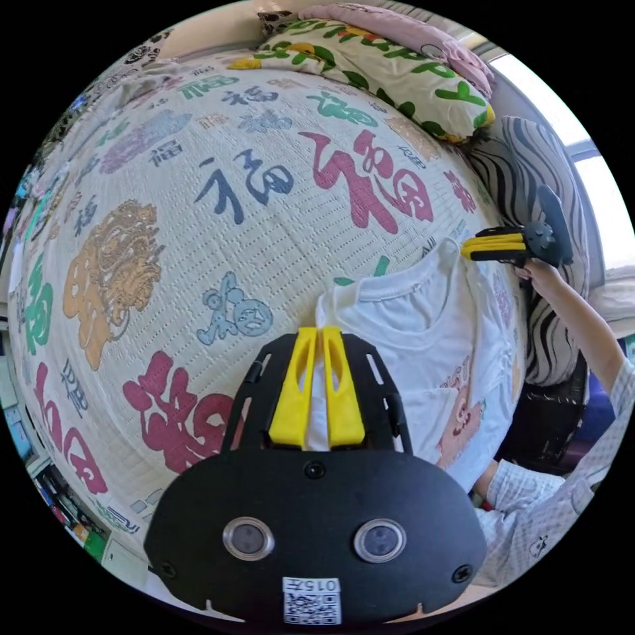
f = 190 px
**Question:** i need the depth for the spot at pixel (205, 407)
**Answer:** approximately 14.6 cm

**Question:** The spot at pixel (470, 360) and the spot at pixel (200, 351): which is further from the camera?
**Answer:** the spot at pixel (470, 360)

**Question:** What depth would a depth sensor at the camera report for the spot at pixel (260, 268)?
**Answer:** approximately 16.7 cm

**Question:** Of the spot at pixel (473, 299) and the spot at pixel (325, 315), which has the smaller depth?
**Answer:** the spot at pixel (325, 315)

